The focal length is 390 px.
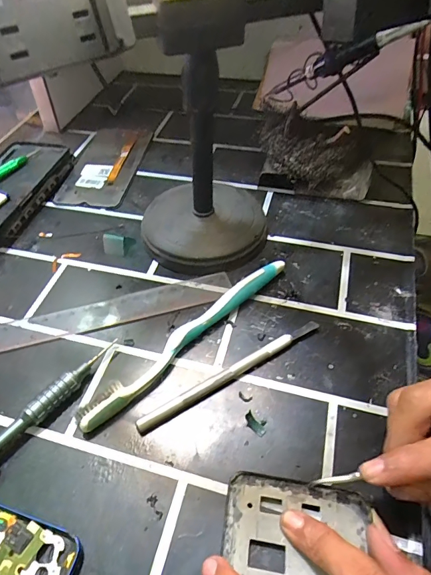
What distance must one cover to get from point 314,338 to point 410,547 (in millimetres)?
127

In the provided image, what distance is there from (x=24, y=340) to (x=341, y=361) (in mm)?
222

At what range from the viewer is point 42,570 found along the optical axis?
17.5cm

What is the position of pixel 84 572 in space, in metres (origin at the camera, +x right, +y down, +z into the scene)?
(-0.065, 0.141, 0.179)

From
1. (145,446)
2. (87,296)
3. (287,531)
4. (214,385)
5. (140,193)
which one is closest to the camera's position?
(287,531)

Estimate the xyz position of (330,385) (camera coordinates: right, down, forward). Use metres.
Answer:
(0.073, 0.063, 0.250)

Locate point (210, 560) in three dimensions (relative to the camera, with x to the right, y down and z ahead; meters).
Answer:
(-0.002, 0.129, 0.175)

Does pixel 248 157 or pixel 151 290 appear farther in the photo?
pixel 248 157

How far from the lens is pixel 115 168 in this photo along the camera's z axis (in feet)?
1.363

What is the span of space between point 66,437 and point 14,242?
19.8cm

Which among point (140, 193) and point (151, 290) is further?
point (140, 193)

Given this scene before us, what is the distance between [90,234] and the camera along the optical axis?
352 mm

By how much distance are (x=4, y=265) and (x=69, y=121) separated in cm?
22.8

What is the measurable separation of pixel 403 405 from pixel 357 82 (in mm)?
424

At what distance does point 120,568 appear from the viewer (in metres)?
0.180

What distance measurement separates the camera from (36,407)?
223 millimetres

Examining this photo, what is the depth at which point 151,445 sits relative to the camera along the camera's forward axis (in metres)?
0.222

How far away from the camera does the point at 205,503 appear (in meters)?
0.202

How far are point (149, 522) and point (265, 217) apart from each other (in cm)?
25.1

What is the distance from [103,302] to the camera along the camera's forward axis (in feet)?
0.970

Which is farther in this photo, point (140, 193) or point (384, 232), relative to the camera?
point (140, 193)

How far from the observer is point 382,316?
28.8cm

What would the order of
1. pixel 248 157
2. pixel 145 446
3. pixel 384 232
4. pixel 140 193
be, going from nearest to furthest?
pixel 145 446 < pixel 384 232 < pixel 140 193 < pixel 248 157
